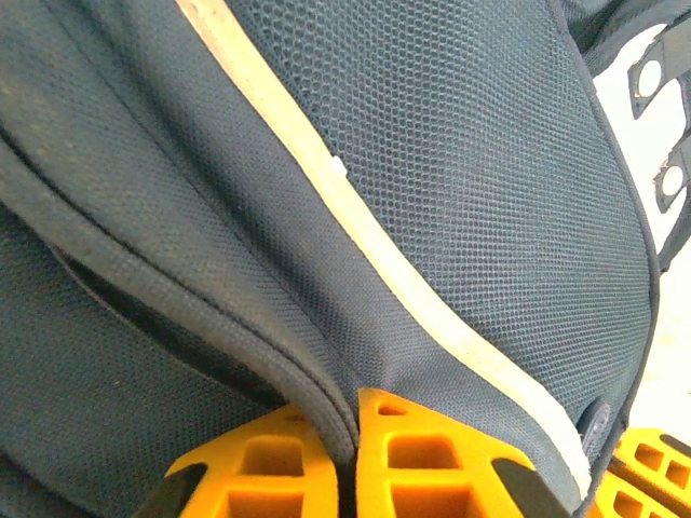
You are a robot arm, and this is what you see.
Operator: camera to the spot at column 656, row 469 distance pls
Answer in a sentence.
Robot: The distance from the camera to the spot at column 656, row 469 is 17.1 cm.
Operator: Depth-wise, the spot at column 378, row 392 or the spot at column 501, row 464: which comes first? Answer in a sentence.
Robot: Of the spot at column 378, row 392 and the spot at column 501, row 464, the shallower in depth is the spot at column 501, row 464.
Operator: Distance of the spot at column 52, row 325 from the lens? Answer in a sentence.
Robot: Looking through the camera, the spot at column 52, row 325 is about 7.7 cm away.
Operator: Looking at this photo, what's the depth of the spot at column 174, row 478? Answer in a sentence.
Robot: From the lens, the spot at column 174, row 478 is about 6.0 cm away.
